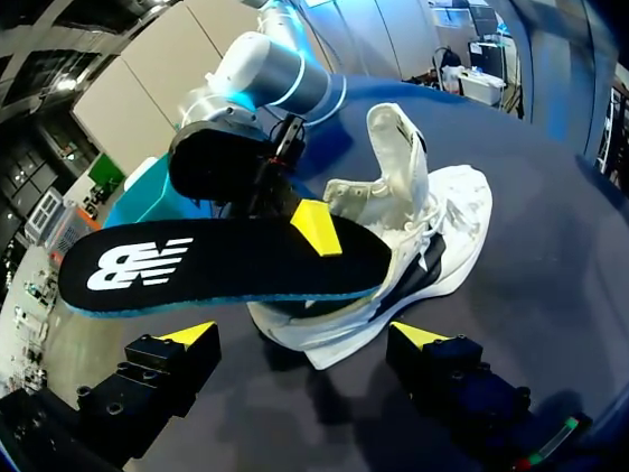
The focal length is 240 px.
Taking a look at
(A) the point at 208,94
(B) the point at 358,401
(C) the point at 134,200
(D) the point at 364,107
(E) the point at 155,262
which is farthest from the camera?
(C) the point at 134,200

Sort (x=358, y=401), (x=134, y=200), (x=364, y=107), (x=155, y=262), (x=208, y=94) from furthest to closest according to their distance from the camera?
(x=134, y=200) → (x=364, y=107) → (x=208, y=94) → (x=358, y=401) → (x=155, y=262)

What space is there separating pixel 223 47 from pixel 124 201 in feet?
5.969

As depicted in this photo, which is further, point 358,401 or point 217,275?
point 358,401

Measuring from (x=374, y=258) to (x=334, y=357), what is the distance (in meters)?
0.110

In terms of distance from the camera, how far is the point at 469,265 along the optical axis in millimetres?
201

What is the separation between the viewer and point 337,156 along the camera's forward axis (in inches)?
17.08

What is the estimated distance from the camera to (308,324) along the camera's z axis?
16.6 cm

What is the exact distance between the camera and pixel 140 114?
64.17 inches

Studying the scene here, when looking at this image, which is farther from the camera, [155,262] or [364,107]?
[364,107]

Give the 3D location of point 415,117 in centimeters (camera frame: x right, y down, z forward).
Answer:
(21.6, -25.0, 42.3)

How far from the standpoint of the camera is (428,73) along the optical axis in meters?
2.068

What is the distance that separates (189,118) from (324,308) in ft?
0.881

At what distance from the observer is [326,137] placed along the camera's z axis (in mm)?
499

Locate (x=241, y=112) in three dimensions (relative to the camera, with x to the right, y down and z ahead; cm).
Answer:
(-8.4, -14.4, 24.0)

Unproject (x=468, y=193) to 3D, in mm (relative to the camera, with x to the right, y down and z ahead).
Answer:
(148, -41, 190)

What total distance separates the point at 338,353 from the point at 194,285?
16.3 cm

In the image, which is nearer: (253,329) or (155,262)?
(155,262)

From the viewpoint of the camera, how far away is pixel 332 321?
0.166 meters

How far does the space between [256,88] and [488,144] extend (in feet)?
1.238

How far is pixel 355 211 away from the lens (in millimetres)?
206

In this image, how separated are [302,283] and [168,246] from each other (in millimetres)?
72

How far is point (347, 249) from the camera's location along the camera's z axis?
163 millimetres
